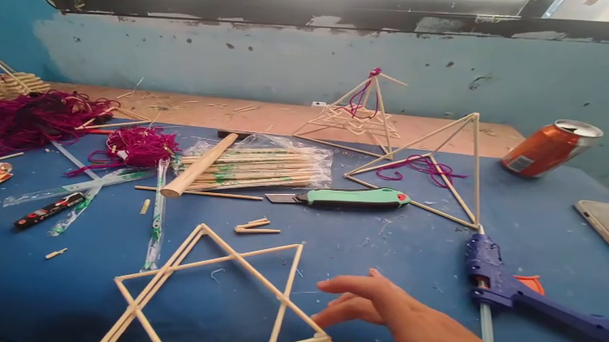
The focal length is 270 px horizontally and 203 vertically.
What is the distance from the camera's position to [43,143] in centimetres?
40.2

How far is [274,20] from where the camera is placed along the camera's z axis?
1.794ft

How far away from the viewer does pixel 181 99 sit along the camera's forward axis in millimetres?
622

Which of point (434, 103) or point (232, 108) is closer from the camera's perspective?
point (232, 108)

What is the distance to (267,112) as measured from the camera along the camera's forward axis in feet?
2.020

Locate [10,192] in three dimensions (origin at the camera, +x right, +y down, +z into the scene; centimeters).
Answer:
(-41.1, 4.1, 31.0)

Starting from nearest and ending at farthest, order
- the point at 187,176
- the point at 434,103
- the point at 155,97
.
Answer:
the point at 187,176, the point at 155,97, the point at 434,103

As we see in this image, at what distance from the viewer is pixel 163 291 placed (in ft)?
0.833

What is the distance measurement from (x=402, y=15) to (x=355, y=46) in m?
0.102

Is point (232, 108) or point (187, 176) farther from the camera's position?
point (232, 108)

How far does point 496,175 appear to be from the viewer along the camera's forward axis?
511 mm

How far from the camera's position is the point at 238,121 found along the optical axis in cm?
55.9

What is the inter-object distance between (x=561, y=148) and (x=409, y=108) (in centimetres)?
34.5

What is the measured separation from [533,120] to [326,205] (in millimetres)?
700

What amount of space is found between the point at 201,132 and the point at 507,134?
665mm

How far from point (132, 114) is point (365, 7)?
55.9 centimetres

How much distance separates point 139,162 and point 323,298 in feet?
1.155

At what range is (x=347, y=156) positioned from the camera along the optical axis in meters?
0.497

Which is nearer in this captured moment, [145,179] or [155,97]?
[145,179]

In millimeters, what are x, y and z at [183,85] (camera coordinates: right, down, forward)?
(-325, -303, 655)

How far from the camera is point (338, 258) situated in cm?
32.5

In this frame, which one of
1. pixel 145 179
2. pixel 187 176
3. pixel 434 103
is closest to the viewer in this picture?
pixel 187 176

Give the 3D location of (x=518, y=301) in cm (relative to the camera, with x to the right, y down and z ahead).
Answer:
(20.2, 16.7, 30.0)
